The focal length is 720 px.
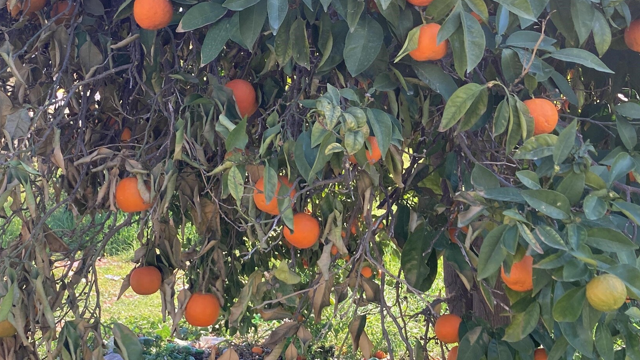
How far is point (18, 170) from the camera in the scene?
110 cm

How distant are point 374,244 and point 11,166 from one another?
1167 mm

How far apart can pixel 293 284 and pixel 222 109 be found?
387mm

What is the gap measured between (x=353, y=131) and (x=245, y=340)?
327 cm

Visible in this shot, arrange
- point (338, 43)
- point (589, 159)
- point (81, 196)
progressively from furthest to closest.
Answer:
point (81, 196)
point (338, 43)
point (589, 159)

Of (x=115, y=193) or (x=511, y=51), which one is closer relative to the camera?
(x=511, y=51)

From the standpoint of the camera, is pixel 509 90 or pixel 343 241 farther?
pixel 343 241

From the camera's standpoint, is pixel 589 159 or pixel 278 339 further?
pixel 278 339

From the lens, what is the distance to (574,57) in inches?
44.2

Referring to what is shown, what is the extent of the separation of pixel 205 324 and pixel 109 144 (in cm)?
47

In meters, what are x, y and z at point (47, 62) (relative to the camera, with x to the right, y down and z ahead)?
(-0.64, -0.28, 1.62)

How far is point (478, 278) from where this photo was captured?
110cm

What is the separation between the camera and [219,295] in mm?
1635

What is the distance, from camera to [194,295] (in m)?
1.61

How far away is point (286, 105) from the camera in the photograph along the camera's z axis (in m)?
1.48

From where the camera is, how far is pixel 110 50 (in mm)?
1423

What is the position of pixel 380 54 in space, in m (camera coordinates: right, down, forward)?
(0.10, -0.22, 1.26)

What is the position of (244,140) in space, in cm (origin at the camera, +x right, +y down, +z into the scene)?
(-12, -6, 116)

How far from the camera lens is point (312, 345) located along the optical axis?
3.25m

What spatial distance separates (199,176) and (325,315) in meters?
2.32

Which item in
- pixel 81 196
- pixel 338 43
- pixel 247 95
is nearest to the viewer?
pixel 338 43

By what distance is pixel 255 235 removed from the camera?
159 cm

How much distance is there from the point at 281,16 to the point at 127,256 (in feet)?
15.6
